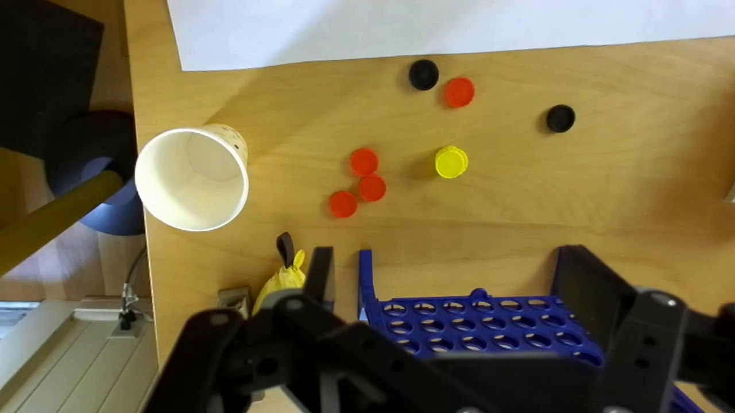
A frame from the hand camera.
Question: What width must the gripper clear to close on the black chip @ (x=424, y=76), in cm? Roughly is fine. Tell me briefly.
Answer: The width across the black chip @ (x=424, y=76) works out to 3 cm.

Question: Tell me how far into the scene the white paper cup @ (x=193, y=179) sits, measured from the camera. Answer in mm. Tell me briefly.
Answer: The white paper cup @ (x=193, y=179) has a depth from the camera of 442 mm.

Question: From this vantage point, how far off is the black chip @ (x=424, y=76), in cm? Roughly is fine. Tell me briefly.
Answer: The distance between the lens and the black chip @ (x=424, y=76) is 44 cm.

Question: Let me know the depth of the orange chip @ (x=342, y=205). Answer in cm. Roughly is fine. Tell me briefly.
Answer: Measured from the camera, the orange chip @ (x=342, y=205) is 49 cm away.

